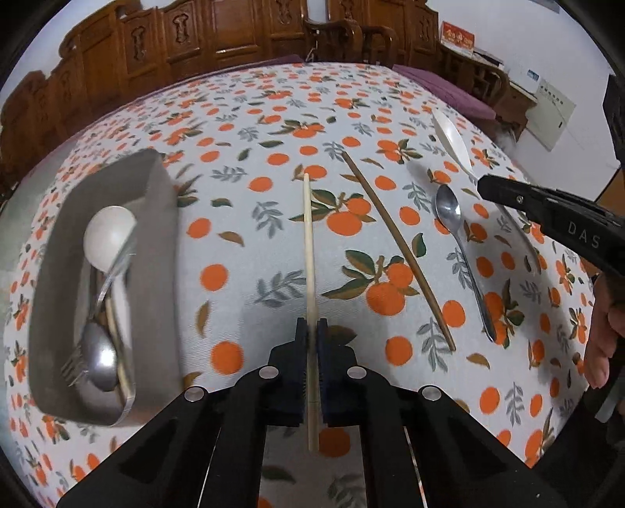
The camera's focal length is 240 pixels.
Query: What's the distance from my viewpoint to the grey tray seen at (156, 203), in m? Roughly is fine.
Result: 0.14 m
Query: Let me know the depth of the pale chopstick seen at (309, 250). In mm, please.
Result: 170 mm
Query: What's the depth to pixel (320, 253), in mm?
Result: 171 mm
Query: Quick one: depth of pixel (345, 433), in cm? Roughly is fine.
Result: 11 cm
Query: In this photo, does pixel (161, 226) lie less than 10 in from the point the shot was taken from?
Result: yes
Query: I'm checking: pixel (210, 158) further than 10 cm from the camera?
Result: yes
